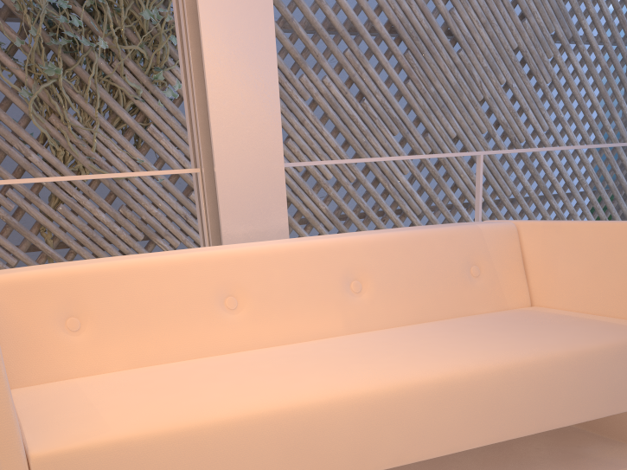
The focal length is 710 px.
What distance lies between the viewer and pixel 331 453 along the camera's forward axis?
2.70ft

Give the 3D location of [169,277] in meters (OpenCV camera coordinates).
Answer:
(-0.22, 0.06, 1.12)

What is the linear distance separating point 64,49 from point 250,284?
2078 mm

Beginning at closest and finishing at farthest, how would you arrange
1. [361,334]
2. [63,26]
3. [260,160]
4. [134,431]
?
[134,431] → [361,334] → [260,160] → [63,26]

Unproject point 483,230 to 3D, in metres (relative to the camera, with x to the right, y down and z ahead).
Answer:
(0.30, 0.00, 1.37)

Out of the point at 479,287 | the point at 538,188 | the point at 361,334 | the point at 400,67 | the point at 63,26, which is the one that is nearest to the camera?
the point at 361,334

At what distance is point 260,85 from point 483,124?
265 cm

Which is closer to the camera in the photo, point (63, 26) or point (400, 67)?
point (63, 26)

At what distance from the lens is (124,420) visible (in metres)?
0.76

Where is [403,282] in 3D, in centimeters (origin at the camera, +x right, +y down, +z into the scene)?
(15, 8, 127)

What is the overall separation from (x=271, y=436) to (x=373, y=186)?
2.94 meters

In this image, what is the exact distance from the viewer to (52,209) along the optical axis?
289 centimetres

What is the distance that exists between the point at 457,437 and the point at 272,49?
0.94 m

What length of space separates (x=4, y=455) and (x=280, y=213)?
3.26 feet

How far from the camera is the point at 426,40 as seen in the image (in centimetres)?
382

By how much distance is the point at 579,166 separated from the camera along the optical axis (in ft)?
14.8

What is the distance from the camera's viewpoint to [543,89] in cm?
425

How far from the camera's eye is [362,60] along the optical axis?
11.9 feet

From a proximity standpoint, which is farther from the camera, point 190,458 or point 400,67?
point 400,67

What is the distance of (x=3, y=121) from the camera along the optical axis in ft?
9.25

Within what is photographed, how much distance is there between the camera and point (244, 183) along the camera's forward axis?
1.56 meters

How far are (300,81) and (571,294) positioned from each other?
7.75 feet

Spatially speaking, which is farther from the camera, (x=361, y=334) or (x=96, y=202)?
(x=96, y=202)
